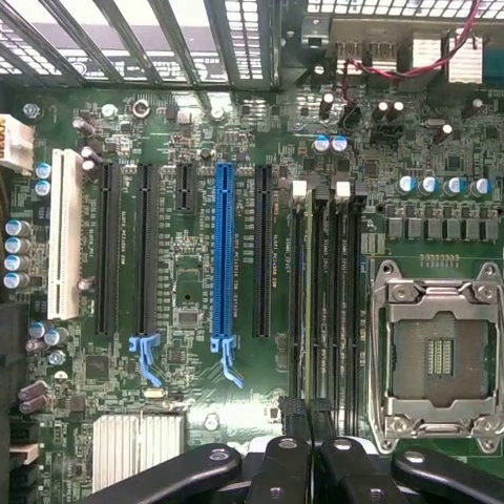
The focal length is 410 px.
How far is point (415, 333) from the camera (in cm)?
22.3
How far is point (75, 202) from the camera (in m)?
0.216
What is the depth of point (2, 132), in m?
0.200
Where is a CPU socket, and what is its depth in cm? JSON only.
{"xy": [441, 375], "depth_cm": 22.4}
